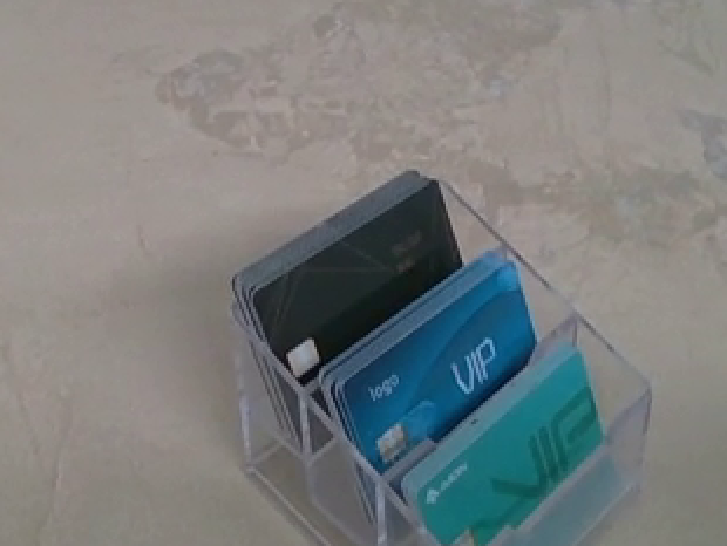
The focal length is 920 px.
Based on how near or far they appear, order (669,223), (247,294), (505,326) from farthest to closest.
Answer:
(669,223), (505,326), (247,294)

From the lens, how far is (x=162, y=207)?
384 millimetres

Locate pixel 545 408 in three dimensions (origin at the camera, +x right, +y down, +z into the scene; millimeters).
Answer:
(57, 43, 302)

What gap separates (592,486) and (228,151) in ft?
0.70

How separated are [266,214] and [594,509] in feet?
0.58

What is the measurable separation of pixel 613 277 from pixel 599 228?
3.0cm

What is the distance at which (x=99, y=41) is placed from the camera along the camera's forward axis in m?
0.45

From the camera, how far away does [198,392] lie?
0.33 meters

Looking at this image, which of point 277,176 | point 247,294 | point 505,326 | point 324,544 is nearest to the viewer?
point 247,294

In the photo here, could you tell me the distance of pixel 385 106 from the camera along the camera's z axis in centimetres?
46.3

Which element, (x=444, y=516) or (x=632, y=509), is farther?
(x=632, y=509)

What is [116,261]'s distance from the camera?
35.8cm

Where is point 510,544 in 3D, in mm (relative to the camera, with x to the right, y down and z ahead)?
(41, 78, 270)

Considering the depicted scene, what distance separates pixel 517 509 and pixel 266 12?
1.036 feet

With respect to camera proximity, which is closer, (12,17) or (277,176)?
(277,176)

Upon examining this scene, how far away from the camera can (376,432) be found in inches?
10.84

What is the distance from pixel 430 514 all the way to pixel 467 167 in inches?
8.53

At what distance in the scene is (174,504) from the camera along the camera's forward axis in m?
0.29

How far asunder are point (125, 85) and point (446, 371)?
0.759 ft

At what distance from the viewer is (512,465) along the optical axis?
29.1 centimetres

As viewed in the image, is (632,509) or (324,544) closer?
(324,544)

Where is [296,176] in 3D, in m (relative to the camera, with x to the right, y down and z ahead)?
(-0.031, -0.044, 0.415)

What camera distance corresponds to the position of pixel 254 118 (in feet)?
1.43
